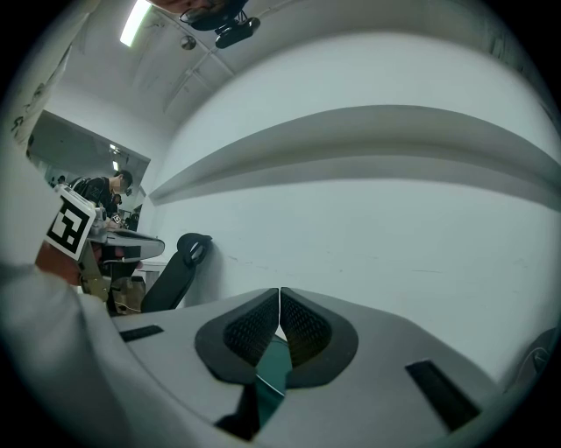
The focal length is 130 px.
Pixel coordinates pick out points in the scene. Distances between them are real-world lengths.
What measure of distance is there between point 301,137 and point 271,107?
19.6 centimetres

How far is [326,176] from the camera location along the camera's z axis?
45.5cm

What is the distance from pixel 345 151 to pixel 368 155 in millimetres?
85

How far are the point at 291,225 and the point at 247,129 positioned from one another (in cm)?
43.5

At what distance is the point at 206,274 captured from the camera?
654 mm

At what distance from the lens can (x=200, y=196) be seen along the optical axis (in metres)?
0.870

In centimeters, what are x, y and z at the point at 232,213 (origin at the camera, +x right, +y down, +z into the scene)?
(-24.4, -5.1, 64.5)

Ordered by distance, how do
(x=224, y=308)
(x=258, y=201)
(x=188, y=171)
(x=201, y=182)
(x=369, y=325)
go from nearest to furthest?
(x=369, y=325) < (x=224, y=308) < (x=258, y=201) < (x=188, y=171) < (x=201, y=182)

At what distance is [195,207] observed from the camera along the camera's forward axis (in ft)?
2.865

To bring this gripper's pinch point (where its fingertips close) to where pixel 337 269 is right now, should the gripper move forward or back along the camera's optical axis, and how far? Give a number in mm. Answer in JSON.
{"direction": "forward", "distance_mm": 266}

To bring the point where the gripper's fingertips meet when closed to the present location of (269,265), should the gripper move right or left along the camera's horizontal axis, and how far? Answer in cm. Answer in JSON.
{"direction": "left", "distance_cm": 3.6}

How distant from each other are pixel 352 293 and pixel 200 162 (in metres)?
0.966

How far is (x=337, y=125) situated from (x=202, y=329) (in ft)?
1.767

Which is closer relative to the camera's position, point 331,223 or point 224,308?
point 224,308

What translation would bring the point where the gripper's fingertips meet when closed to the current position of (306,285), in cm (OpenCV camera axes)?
(9.0, 14.9, 29.8)

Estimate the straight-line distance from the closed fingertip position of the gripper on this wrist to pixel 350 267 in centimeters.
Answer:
33.6

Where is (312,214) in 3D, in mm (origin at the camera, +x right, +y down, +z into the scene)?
(109, -32, 451)

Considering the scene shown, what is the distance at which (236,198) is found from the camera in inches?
25.97

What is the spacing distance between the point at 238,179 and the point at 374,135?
65.1 centimetres

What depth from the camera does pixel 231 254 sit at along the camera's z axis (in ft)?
1.935

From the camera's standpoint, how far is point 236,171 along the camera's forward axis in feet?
2.348

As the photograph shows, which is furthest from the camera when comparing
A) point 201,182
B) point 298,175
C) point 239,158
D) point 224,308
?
point 201,182

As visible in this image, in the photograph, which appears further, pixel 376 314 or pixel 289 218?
pixel 289 218

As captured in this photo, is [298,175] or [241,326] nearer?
[241,326]

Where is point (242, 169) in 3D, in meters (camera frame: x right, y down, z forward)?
(-0.216, -0.306, 0.692)

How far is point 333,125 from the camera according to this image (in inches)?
14.28

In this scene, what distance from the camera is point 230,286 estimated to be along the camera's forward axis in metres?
0.552
